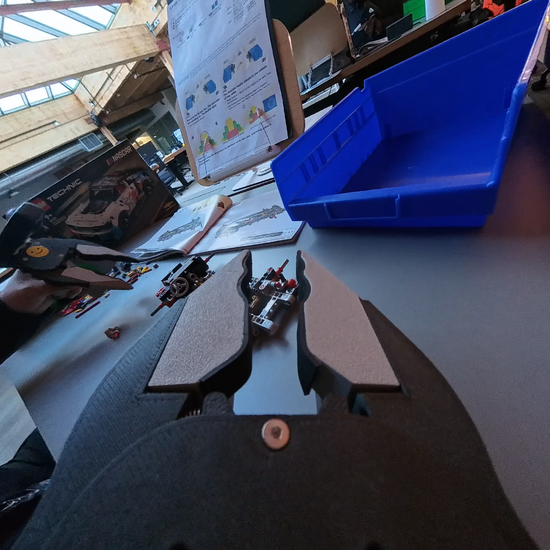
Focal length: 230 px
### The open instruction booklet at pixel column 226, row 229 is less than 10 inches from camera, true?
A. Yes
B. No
B. No

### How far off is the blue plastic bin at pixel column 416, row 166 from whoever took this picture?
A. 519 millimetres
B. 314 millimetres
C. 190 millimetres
B. 314 millimetres

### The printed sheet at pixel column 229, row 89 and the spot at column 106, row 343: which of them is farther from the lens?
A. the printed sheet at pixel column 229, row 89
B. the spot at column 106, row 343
A. the printed sheet at pixel column 229, row 89

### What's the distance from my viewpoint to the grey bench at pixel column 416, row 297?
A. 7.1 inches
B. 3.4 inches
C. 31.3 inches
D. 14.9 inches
A. 7.1 inches

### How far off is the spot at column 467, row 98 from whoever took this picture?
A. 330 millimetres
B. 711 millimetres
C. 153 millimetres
A. 330 millimetres

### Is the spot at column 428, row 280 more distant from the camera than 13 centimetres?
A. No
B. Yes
B. Yes

